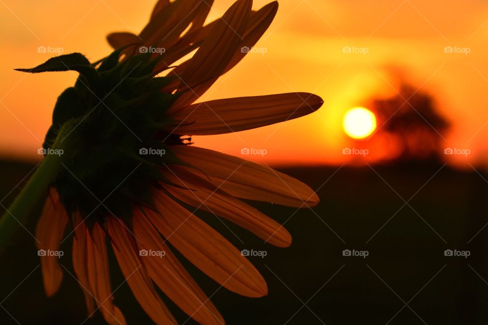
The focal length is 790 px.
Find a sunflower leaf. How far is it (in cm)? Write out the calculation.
Position in the image: (61, 64)
Edges: (15, 69), (89, 61)
Span in the image = √((89 - 15)² + (69 - 61)²) = 74 px
Physical span ≈ 1.6 cm
Depth = focal length × physical span / span in the image = 790 × 1.6 / 74 = 17.1 cm
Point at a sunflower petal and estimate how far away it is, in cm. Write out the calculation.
Position in the image: (243, 114)
Edges: (170, 127), (322, 101)
Span in the image = √((322 - 170)² + (127 - 101)²) = 154 px
Physical span ≈ 4.1 cm
Depth = focal length × physical span / span in the image = 790 × 4.1 / 154 = 21.0 cm
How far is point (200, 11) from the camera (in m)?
0.21
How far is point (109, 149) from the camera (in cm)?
18.5
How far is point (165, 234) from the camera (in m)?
0.21
